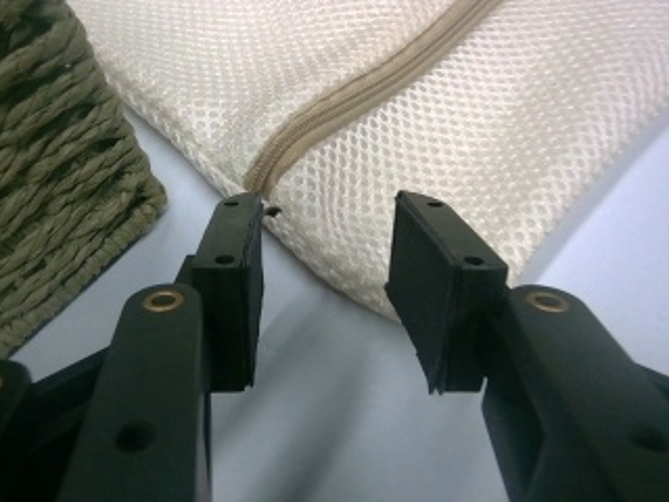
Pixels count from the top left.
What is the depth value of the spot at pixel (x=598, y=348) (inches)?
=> about 2.6 inches
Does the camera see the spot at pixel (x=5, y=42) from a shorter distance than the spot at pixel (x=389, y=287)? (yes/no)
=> yes
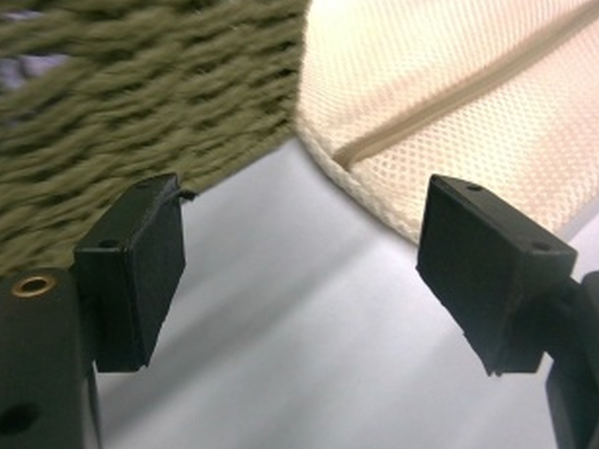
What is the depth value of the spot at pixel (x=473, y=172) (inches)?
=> about 6.8 inches
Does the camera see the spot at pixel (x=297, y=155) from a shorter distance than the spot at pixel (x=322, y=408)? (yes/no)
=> no
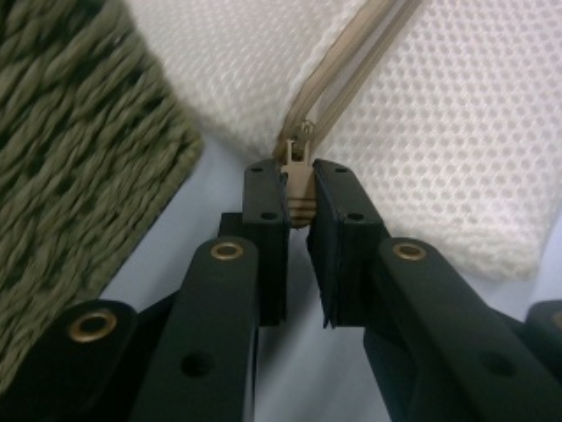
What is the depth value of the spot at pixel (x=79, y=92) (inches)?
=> about 3.0 inches
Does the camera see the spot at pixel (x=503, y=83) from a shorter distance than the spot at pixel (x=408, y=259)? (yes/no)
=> no
